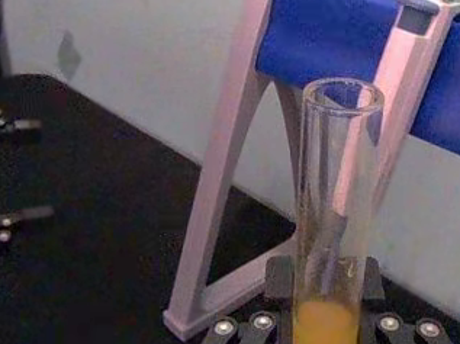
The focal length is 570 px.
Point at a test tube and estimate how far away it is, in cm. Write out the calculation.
Location: (319, 256)
Endpoints: (297, 232), (367, 236)
Size in the image = √((367 − 297)² + (236 − 232)²) = 70 px
True size ≈ 1.5 cm
Distance from the camera = focal length × true size / size in the image = 570 × 1.5 / 70 = 12.2 cm
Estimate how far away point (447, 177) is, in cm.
44.8
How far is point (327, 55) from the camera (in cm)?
34.7
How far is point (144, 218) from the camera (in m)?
0.556
